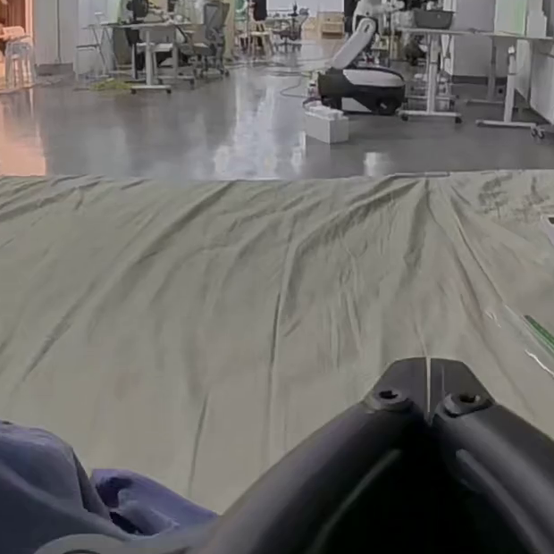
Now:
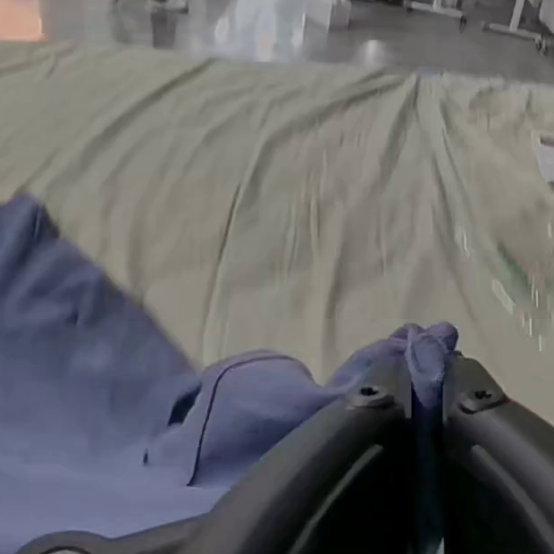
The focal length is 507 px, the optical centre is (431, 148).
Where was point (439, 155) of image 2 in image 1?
[457, 245]
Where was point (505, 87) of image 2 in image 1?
[509, 176]
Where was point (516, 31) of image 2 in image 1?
[510, 123]
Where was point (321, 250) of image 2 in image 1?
[364, 344]
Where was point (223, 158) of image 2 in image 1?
[259, 272]
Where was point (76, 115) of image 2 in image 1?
[110, 244]
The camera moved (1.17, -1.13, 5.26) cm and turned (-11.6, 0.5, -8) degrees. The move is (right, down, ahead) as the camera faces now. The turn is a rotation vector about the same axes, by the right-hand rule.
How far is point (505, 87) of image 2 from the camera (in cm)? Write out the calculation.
Match in image 1: (509, 176)
Lens distortion: small
With the camera's turn undone = (509, 176) rotated by (11.6, -0.5, 8) degrees = (508, 84)
Disparity in x = 508 - 505 = 3 px, too small to triangulate
Depth ≈ 101.6 cm
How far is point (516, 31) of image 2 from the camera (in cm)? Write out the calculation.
Match in image 1: (510, 123)
Lens distortion: small
With the camera's turn undone = (510, 123) rotated by (11.6, -0.5, 8) degrees = (518, 30)
Disparity in x = 518 - 516 = 2 px, too small to triangulate
Depth ≈ 375.4 cm
